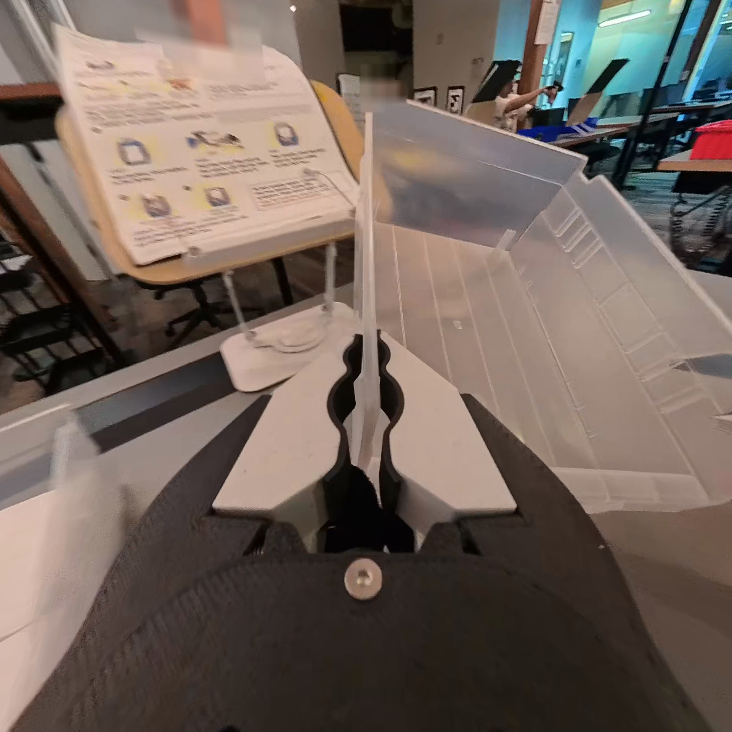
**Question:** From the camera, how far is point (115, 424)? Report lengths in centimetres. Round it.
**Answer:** about 39 centimetres

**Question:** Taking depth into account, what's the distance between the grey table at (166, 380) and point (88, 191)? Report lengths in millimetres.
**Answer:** about 242 millimetres

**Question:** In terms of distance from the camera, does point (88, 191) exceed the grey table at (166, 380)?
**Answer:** no

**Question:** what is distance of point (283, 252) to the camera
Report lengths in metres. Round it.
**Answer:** about 0.37 metres

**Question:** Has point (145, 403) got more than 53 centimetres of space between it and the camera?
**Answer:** no

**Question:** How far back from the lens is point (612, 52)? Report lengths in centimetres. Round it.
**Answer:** about 496 centimetres

